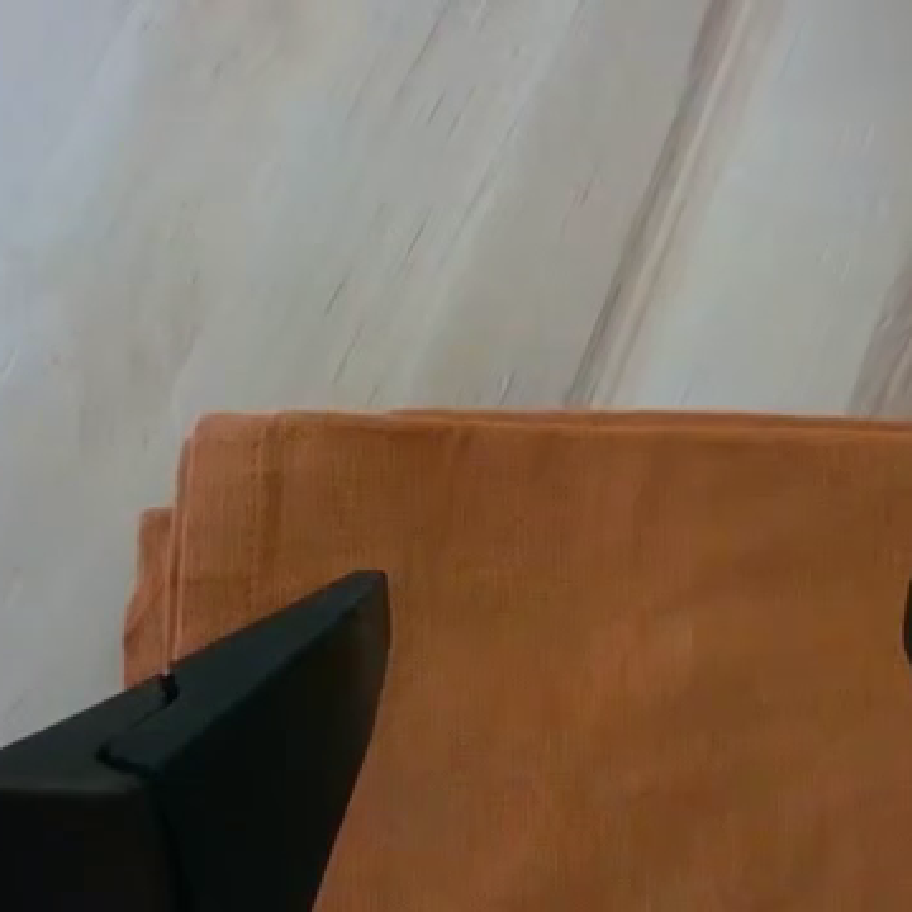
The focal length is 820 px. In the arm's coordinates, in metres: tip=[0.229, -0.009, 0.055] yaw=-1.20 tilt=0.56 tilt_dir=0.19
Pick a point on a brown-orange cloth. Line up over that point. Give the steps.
Brown-orange cloth: pixel (723, 583)
Spot straight below the gripper: (602, 613)
Error right in the image ≈ 0.024 m
Error up in the image ≈ 0.006 m
Image right, in the arm's axes = (cos(yaw), sin(yaw)) = (cos(-1.20), sin(-1.20)) = (0.362, -0.932)
Image up, in the arm's axes = (-sin(yaw), cos(yaw)) = (0.932, 0.362)
Move = error right × image right + error up × image up = 0.024 × (0.362, -0.932) + 0.006 × (0.932, 0.362) = (0.014, -0.020) m
Target = tip + move = (0.229, -0.009) + (0.014, -0.020) = (0.243, -0.029) m
Distance to move = √(0.014² + (-0.020)²) = 0.024 m
Lined up already (within 0.02 m)? 0.024 ≥ 0.02, so no
